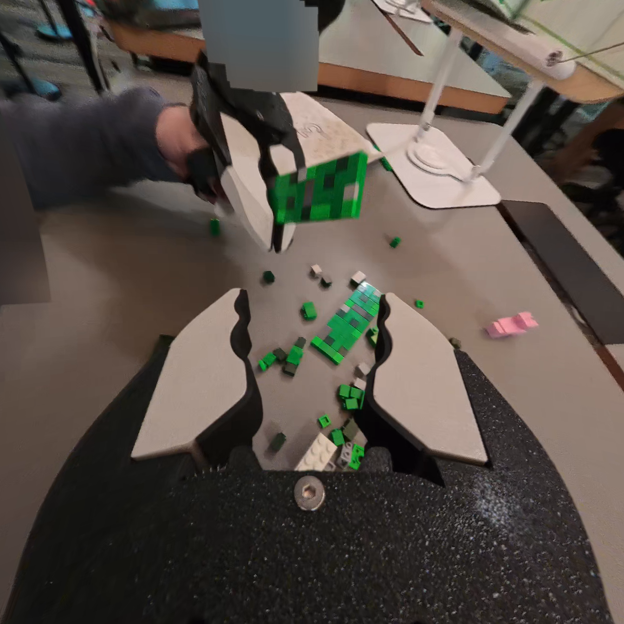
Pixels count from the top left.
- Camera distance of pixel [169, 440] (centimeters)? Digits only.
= 6.2
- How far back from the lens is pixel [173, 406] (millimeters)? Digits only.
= 69
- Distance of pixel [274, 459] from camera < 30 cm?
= yes
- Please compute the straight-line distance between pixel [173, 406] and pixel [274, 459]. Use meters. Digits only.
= 0.150
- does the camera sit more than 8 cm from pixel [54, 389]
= yes
